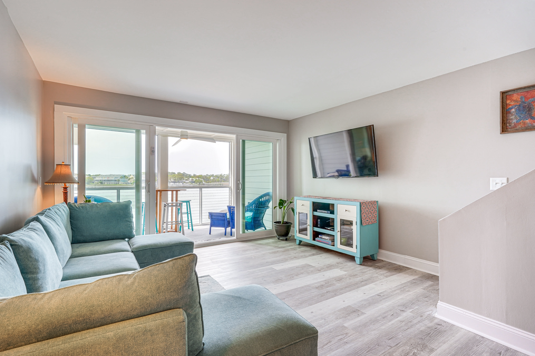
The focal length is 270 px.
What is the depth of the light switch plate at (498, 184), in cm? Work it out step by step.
Opposite edges: (490, 182), (507, 182)
Actual size ≈ 17.4 cm
Size in pixels = 507 − 490 = 17 px
Distance from the camera = focal length × actual size / size in pixels = 270 × 17.4 / 17 = 276.4 cm
